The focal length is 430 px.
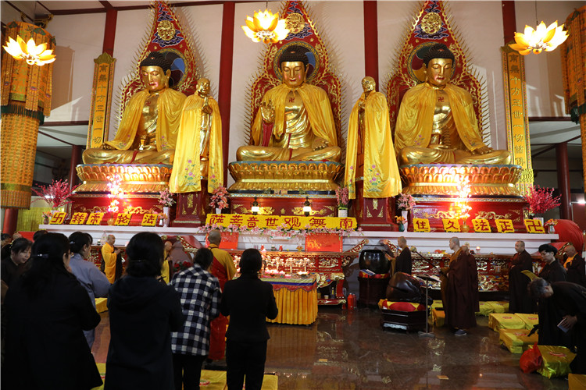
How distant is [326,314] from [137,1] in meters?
9.30

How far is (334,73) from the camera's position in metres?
10.2

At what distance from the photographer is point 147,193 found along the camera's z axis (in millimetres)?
8664

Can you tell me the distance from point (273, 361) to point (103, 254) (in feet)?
11.8

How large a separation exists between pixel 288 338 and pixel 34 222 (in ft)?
37.9

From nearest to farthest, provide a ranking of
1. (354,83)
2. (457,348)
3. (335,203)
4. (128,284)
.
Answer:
(128,284), (457,348), (335,203), (354,83)

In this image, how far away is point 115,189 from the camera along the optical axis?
8.66m

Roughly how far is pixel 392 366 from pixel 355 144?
5.11 meters

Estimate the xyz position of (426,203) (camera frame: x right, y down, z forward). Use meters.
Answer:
(2.58, 0.16, 8.26)

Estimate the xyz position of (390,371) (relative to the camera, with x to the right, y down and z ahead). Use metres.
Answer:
(0.81, 1.47, 3.57)

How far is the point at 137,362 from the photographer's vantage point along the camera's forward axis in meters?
1.89

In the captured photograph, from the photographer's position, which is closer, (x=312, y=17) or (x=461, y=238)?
(x=461, y=238)

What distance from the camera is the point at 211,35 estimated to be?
10.7 metres

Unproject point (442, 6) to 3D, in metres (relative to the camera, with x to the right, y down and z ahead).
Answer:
(3.50, -4.41, 10.02)

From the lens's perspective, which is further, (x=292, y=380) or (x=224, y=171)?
(x=224, y=171)

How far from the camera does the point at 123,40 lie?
10930mm

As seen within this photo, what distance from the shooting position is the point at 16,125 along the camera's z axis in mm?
9414

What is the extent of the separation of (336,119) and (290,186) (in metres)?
2.38

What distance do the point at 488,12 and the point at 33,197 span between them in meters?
14.0

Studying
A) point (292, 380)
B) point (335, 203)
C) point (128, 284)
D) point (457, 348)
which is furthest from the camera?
point (335, 203)

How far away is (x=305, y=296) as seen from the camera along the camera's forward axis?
5328 millimetres

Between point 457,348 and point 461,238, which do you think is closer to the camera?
point 457,348

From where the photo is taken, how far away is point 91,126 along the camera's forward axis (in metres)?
10.4
